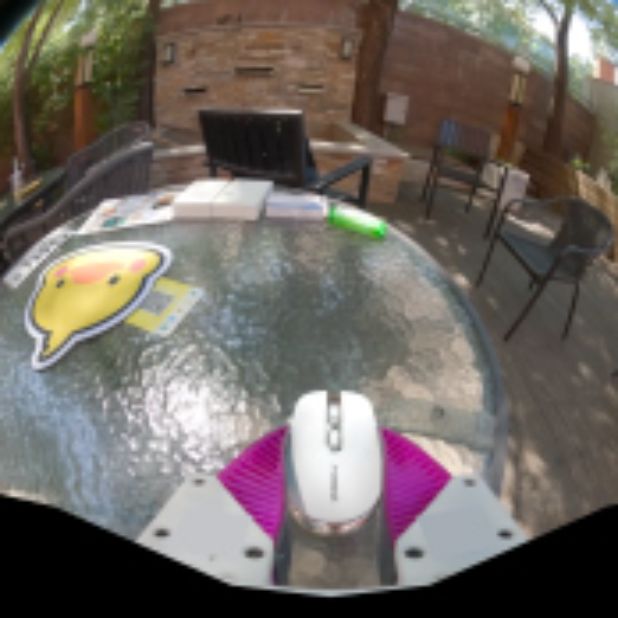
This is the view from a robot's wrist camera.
[request] distance from camera to pixel (282, 410)? Reply in plain English.
[reply] Depth: 0.8 feet.
[request] Pixel (364, 186) or pixel (275, 332): which one is farther away from the camera? Reply in plain English.
[reply] Pixel (364, 186).
[request] Between pixel (403, 129) and pixel (126, 147), which is at greater depth? Reply in plain English.
[reply] Looks like pixel (403, 129).
[request] Report the point-to-point distance between pixel (126, 147) and pixel (161, 94). Reply in plain English.
[reply] roughly 6.3 feet
[request] Quick one: depth of pixel (392, 97)? Reply in plain English.
[reply] 11.4 feet.
[request] What's the distance to pixel (161, 94) from the camera position? Reply in plain English.
[reply] About 9.5 feet from the camera.
